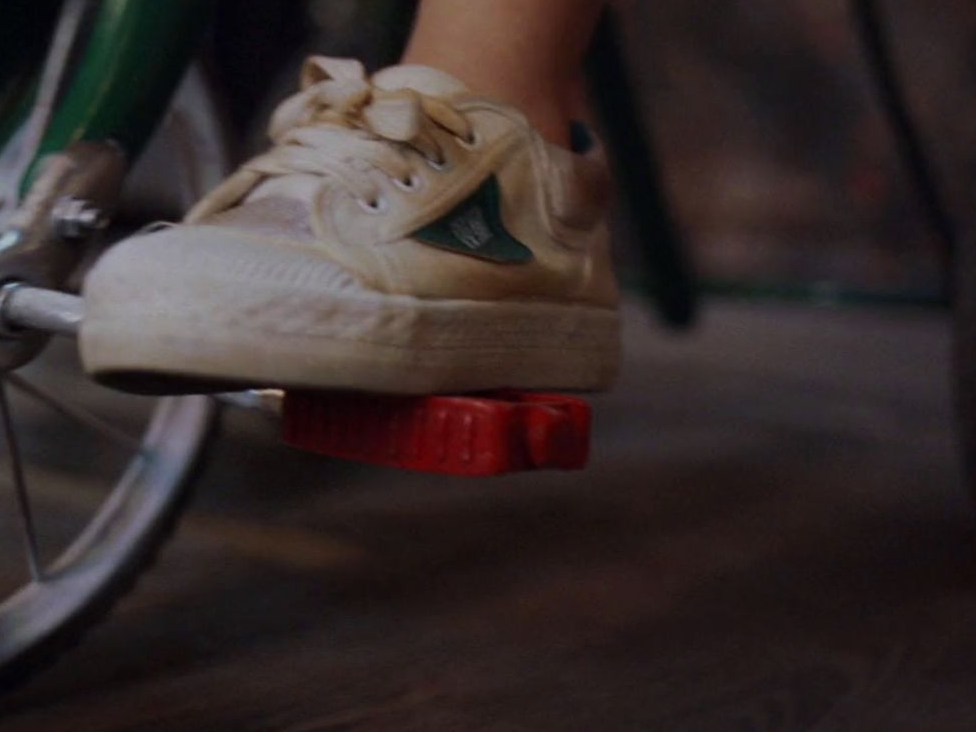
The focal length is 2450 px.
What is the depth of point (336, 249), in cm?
74.9
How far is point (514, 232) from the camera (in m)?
0.799
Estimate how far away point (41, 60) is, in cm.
91.8
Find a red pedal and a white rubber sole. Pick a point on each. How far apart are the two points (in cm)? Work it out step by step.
Red pedal: at (441, 431), depth: about 73.8 cm
White rubber sole: at (344, 339), depth: about 73.3 cm
Offset in the image plane: about 4.1 cm
Depth offset = 73.8 - 73.3 = 0.5 cm
Straight-line distance = sqrt(offset in the image plane^2 + depth offset^2) = sqrt(4.1^2 + 0.5^2) = 4.1 cm
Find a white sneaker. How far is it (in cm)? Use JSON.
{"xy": [373, 255], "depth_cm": 75.3}
